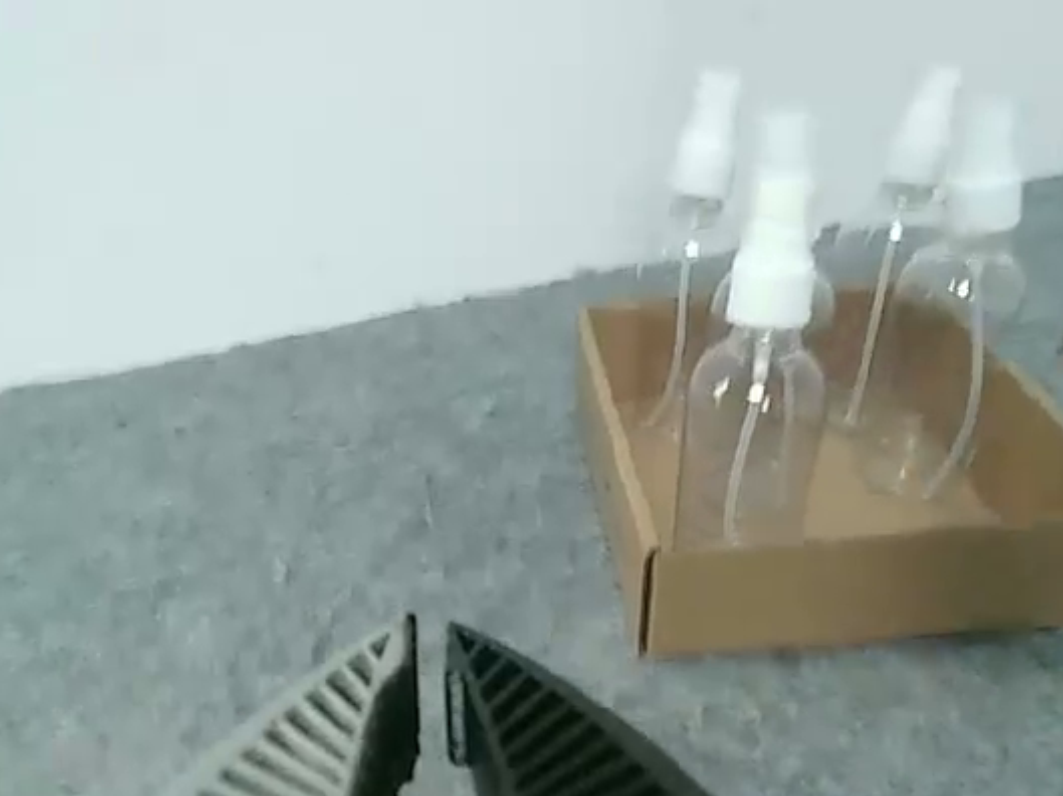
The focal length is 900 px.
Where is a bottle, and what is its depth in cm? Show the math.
Location: (957, 290)
Edge pixels: (894, 494), (1014, 121)
Size in pixels = √((1014 - 894)² + (494 - 121)²) = 392 px
True size ≈ 15.8 cm
Distance from the camera = focal length × true size / size in pixels = 900 × 15.8 / 392 = 36.3 cm
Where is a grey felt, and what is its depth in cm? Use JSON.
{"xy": [119, 557], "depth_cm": 39.9}
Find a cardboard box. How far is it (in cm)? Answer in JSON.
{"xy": [1011, 553], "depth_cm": 30.8}
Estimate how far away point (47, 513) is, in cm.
43.0
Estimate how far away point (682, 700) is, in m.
0.315
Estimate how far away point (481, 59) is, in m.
0.511
